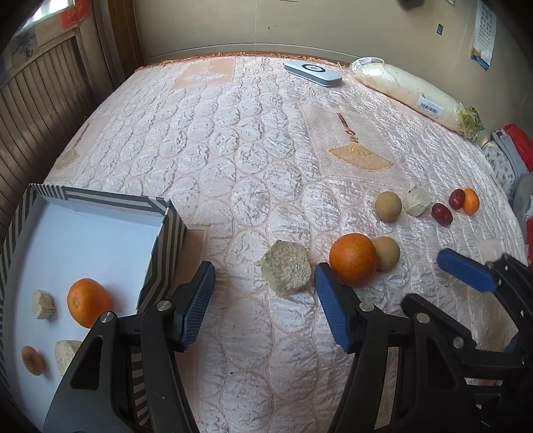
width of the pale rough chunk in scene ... 2.9 cm
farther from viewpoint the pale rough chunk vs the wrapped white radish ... the wrapped white radish
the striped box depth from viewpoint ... 10.2 cm
